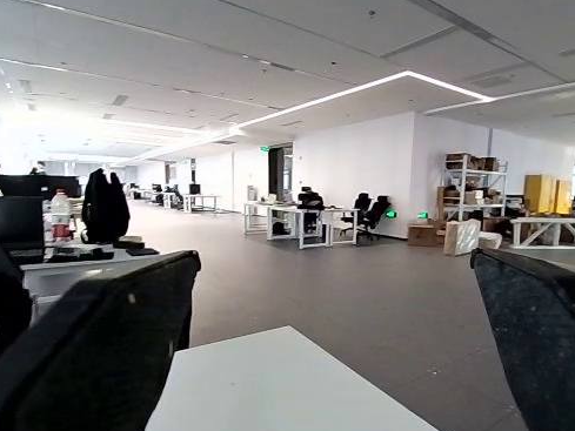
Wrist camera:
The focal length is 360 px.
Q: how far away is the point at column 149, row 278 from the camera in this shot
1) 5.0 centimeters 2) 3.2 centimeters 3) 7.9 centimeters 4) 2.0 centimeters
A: 3
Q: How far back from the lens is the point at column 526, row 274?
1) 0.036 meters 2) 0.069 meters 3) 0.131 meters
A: 2
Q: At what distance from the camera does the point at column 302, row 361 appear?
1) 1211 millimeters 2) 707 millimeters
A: 2
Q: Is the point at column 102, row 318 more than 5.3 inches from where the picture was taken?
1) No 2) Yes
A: 1
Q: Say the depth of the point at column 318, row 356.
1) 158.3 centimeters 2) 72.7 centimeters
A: 2
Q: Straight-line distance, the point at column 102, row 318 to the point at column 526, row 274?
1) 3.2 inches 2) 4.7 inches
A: 1
